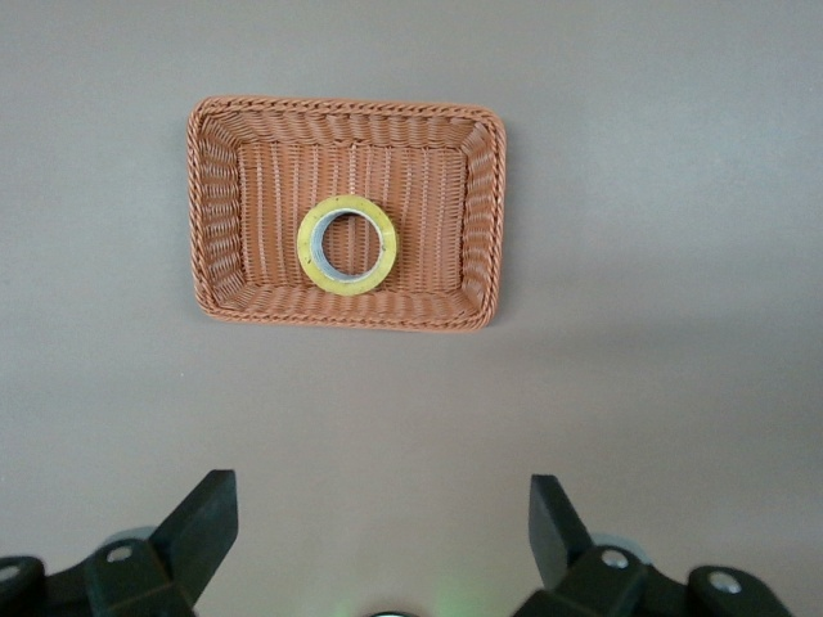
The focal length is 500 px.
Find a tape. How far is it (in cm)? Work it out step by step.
Location: (324, 275)
Opposite edges: (297, 245), (396, 245)
Size in pixels = 396 - 297 = 99 px
Actual size ≈ 11.1 cm
Distance from the camera = focal length × actual size / size in pixels = 500 × 11.1 / 99 = 56.1 cm
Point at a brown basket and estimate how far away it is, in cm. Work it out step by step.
Location: (266, 157)
Opposite edges: (191, 206), (502, 220)
Size in pixels = √((502 - 191)² + (220 - 206)²) = 311 px
Actual size ≈ 34.2 cm
Distance from the camera = focal length × actual size / size in pixels = 500 × 34.2 / 311 = 55.0 cm
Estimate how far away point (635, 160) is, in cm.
59.1
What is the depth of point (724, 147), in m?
0.59
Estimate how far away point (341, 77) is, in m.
0.58
